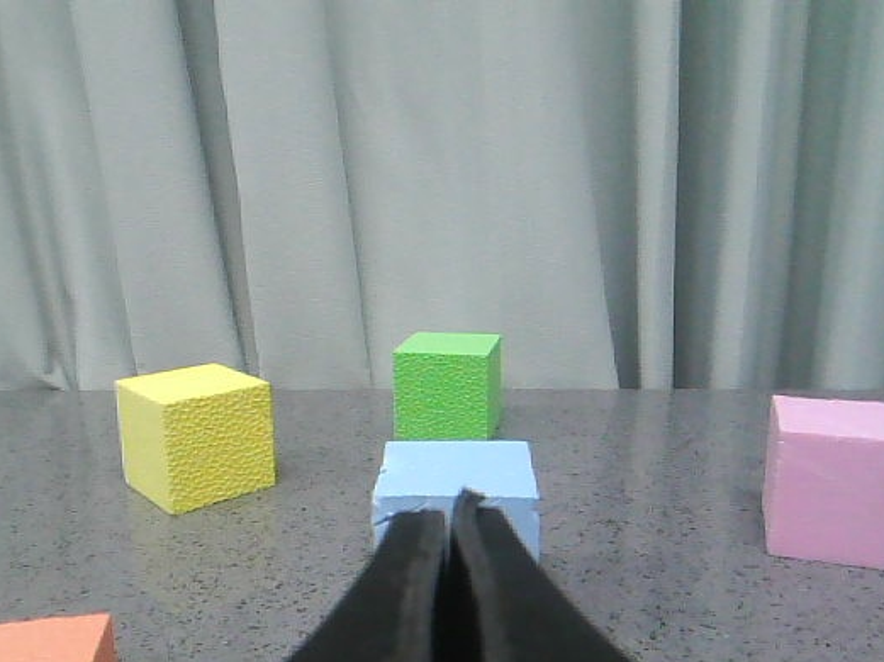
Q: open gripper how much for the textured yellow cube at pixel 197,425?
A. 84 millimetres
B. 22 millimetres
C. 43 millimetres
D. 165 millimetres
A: A.
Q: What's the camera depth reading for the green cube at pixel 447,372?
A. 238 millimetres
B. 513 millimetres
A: B.
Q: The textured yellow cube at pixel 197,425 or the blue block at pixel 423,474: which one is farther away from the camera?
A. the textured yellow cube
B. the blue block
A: A.
